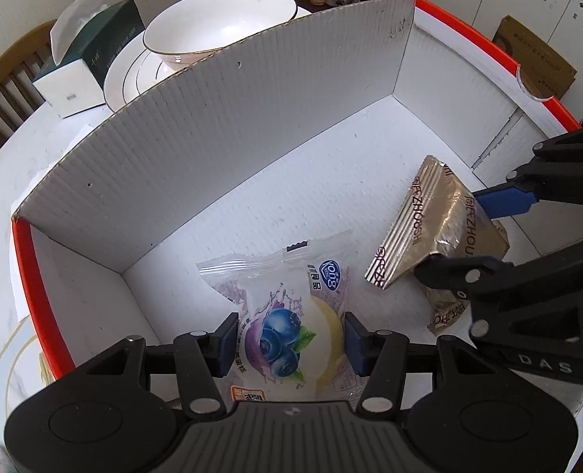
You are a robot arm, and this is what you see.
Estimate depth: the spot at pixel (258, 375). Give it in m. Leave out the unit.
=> 0.121
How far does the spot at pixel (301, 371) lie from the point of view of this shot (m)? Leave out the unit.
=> 0.121
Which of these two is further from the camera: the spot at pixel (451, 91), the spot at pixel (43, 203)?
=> spot at pixel (451, 91)
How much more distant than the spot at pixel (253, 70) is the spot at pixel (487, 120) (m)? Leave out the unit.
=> 0.032
